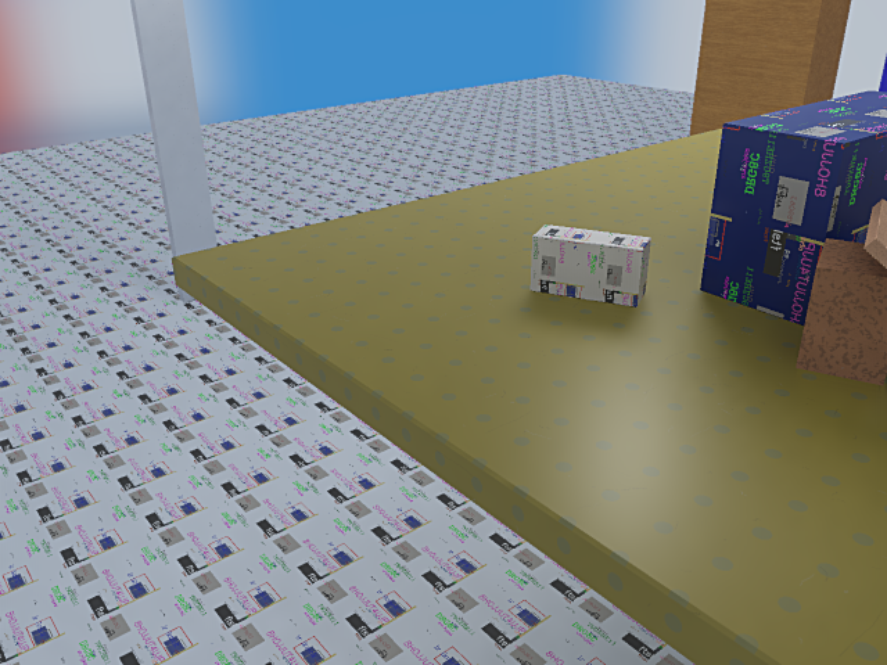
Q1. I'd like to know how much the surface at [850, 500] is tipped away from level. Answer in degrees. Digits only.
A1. 0

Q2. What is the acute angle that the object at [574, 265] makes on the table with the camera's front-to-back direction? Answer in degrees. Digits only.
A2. 65

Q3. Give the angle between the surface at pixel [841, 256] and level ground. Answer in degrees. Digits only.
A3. 0

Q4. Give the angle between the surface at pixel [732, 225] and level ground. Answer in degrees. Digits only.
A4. 90

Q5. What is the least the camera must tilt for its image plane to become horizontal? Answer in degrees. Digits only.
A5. 64

